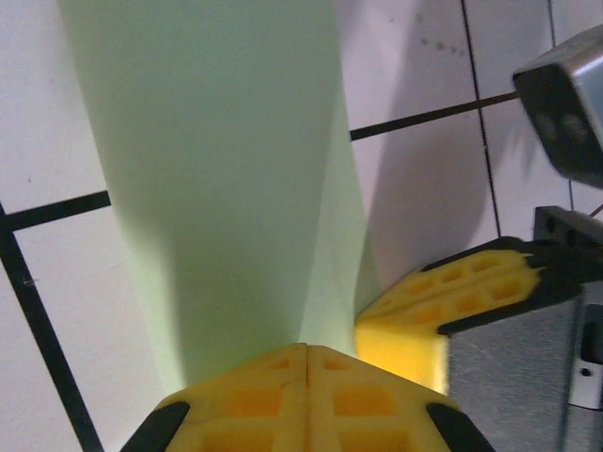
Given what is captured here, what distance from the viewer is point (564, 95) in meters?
0.102

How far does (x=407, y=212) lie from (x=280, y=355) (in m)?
0.095

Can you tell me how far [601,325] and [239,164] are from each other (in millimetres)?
114

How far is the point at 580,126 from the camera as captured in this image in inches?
4.07

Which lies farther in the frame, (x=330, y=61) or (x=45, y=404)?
(x=330, y=61)

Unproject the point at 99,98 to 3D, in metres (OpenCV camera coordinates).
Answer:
(-0.049, -0.032, 0.091)

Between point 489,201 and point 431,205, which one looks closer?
point 431,205

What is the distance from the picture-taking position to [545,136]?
4.97 inches

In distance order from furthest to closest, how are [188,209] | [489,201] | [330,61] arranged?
1. [489,201]
2. [330,61]
3. [188,209]

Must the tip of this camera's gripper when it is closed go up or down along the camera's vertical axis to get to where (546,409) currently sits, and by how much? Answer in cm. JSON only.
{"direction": "down", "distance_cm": 1.7}

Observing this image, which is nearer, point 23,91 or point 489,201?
point 23,91

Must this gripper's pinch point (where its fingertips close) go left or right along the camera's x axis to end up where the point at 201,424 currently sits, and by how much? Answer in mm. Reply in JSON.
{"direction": "left", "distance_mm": 17}

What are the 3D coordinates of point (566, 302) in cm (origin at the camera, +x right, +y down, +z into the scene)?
(7.0, 1.9, 9.6)

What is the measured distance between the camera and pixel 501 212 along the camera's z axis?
7.93 inches

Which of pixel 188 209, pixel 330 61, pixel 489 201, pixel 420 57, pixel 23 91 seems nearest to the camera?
pixel 23 91

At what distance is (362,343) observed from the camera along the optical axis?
0.134m

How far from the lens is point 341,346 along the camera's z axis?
0.137 metres

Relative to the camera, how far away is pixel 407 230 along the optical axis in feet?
0.516

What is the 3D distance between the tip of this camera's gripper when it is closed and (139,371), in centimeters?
4.4

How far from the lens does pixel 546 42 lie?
0.757 feet

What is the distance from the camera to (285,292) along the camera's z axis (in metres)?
0.123

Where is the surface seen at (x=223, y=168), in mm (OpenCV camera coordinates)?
(-22, -18, 110)

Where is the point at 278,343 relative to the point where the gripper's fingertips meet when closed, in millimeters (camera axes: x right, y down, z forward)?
(-8, 3, 28)

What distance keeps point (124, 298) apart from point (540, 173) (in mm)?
241

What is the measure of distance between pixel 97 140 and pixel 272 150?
1.97 inches

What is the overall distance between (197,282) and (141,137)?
4.2 cm
